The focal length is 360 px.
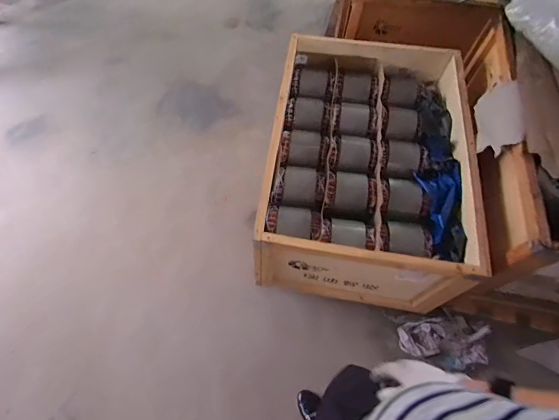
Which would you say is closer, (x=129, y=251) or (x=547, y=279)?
(x=547, y=279)

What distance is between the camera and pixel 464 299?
58.55 inches

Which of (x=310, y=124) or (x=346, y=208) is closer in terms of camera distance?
(x=346, y=208)

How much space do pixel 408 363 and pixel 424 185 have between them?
2.759 ft

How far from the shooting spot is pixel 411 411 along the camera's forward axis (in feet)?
0.922

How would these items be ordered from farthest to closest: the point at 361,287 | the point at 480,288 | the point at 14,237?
the point at 14,237 > the point at 361,287 > the point at 480,288

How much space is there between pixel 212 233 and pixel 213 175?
1.068 feet

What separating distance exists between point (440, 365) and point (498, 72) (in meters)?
1.116

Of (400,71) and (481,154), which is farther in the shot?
(400,71)

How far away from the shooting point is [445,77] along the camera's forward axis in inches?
59.48

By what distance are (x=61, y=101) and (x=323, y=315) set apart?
1893 mm

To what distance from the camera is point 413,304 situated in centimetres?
134.8

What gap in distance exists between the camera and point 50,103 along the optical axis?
2.070m

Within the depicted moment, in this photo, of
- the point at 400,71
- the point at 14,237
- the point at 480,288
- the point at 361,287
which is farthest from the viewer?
the point at 14,237

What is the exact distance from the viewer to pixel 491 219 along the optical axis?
1255 mm

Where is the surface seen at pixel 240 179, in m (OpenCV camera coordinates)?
(-0.198, -0.153, 1.783)

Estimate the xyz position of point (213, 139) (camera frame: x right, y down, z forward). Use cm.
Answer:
(-36.0, -38.4, 192.9)

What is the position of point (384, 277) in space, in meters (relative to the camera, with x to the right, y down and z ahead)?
(0.335, 0.218, 1.189)

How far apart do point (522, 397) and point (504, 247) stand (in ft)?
2.792

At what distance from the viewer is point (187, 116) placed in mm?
1985

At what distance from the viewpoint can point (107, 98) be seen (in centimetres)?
198.8

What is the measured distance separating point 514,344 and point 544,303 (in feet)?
0.972

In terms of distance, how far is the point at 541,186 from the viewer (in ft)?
3.432
